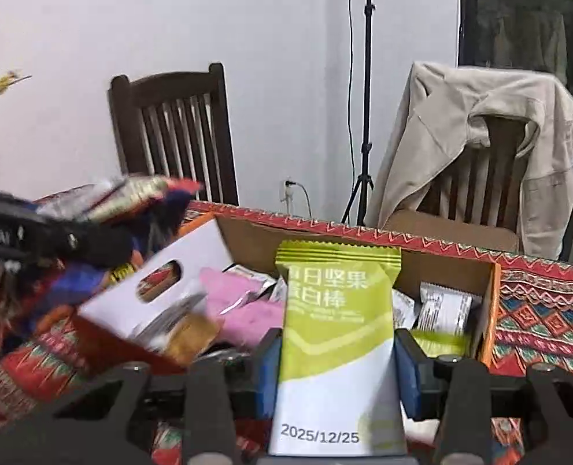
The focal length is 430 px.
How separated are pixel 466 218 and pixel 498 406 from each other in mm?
1186

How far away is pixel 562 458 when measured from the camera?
48 mm

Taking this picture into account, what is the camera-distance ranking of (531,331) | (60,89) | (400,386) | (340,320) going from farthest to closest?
1. (60,89)
2. (531,331)
3. (340,320)
4. (400,386)

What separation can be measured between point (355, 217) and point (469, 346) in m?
1.546

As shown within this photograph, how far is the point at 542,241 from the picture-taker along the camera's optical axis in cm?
102.4

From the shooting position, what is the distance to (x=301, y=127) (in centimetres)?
175.9

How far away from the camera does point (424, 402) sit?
0.092 metres

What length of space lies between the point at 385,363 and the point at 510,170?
1115 millimetres

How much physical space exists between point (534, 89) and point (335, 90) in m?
1.056

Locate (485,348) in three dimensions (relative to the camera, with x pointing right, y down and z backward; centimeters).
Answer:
(13.2, 7.9, -26.0)

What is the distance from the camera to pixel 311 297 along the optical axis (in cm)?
14.4

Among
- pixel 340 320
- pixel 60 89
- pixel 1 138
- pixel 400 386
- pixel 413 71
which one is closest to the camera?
pixel 400 386

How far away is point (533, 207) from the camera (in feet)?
3.344

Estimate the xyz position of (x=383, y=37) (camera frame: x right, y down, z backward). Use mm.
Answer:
(387, -820, -1633)

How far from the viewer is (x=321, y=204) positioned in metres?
2.043

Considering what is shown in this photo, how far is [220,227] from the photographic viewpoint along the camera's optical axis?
0.507 meters

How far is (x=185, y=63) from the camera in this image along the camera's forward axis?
1.107 meters

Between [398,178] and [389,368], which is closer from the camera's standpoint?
[389,368]

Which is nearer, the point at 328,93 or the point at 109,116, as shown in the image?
the point at 109,116

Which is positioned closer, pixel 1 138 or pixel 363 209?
pixel 1 138

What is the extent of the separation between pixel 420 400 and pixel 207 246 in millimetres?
414

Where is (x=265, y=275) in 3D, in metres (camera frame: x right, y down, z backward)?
(-0.024, 0.048, -0.484)

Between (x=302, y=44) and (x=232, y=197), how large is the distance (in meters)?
0.772
